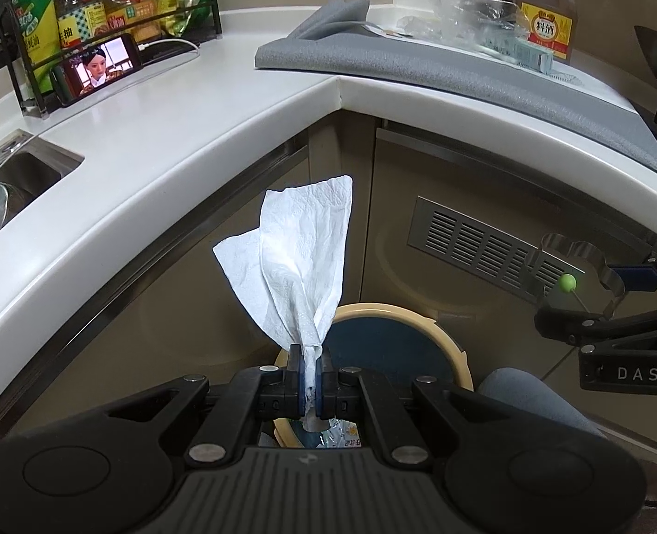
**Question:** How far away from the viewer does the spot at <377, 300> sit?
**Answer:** About 56.8 centimeters.

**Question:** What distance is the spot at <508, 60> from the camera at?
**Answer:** About 43.1 centimeters.

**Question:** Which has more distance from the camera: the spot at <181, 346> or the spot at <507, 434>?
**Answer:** The spot at <181, 346> is farther.

